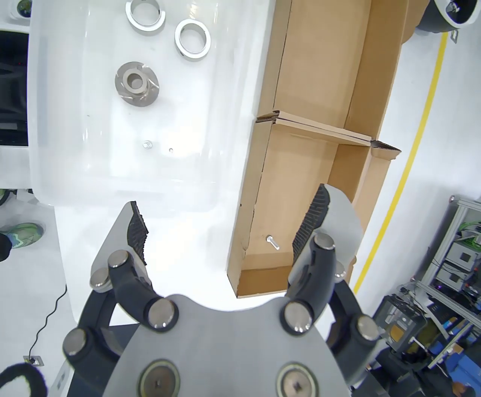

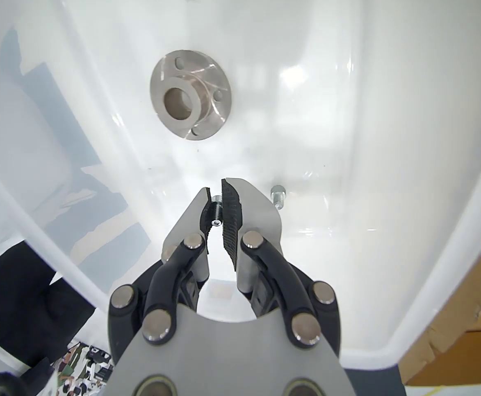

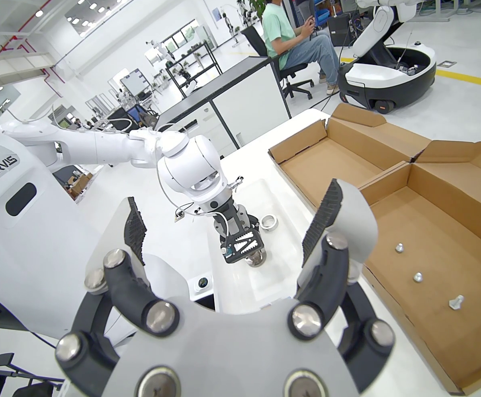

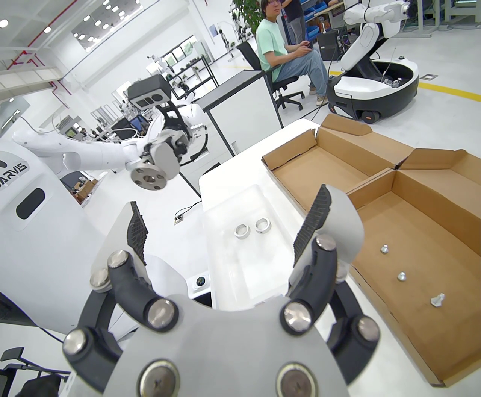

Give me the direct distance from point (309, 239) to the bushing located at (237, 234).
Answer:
Best guess: 47.5 cm.
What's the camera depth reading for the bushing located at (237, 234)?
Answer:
54.7 cm.
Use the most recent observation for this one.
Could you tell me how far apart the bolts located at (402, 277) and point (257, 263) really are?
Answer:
They're about 29.9 cm apart.
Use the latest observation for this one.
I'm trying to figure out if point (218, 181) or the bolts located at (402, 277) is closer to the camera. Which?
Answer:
That's the bolts located at (402, 277).
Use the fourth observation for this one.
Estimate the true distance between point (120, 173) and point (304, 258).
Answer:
Roughly 519.3 cm.
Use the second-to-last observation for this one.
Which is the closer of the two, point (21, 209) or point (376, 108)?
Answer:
Point (21, 209), I think.
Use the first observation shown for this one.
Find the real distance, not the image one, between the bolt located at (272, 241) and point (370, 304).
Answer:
About 265.3 cm, straight-line.
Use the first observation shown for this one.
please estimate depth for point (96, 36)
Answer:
That's 21.9 cm.
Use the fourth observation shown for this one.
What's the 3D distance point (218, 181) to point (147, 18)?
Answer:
Somewhere around 606.6 cm.
